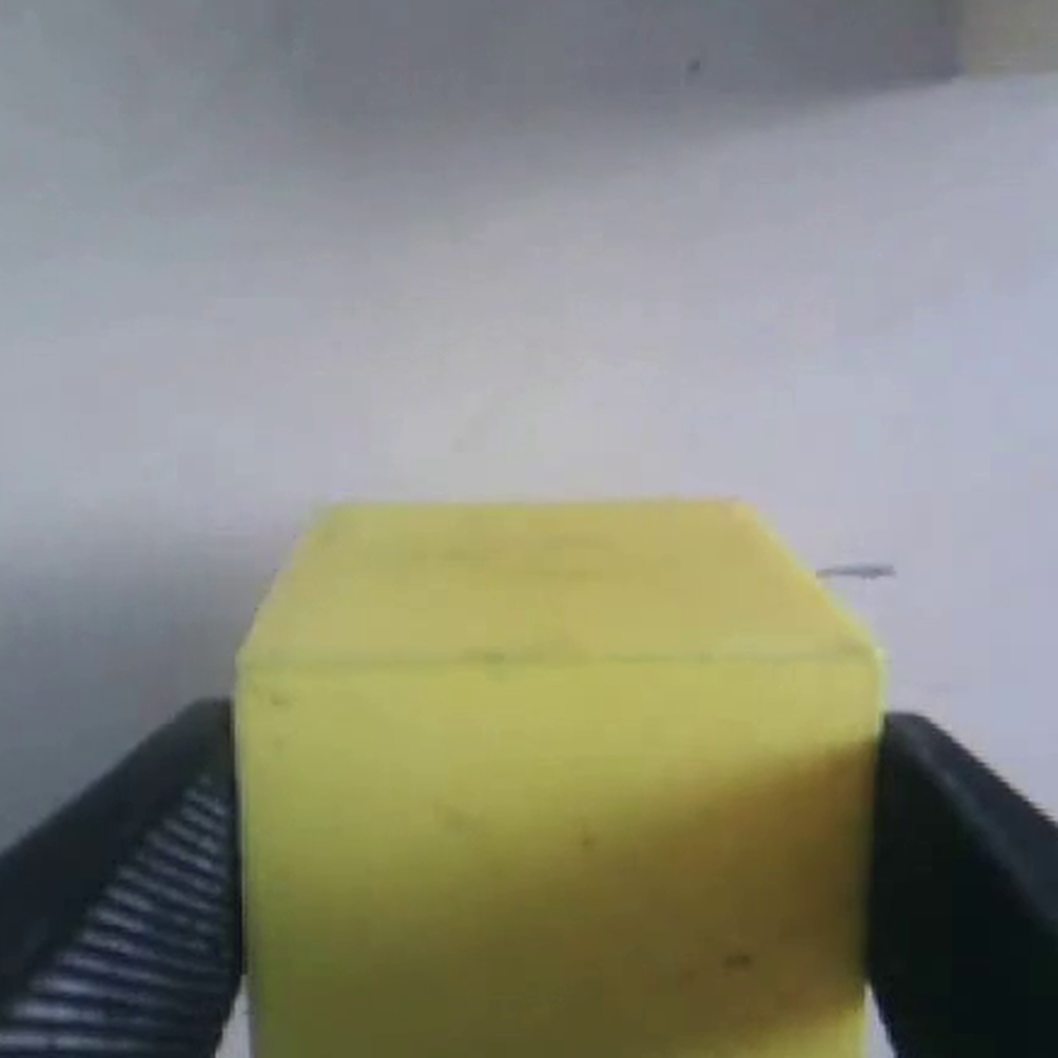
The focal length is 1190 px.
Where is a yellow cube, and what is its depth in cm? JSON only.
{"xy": [555, 746], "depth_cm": 10.8}
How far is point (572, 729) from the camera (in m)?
0.11
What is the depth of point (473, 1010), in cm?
11.4
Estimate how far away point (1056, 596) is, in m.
0.21
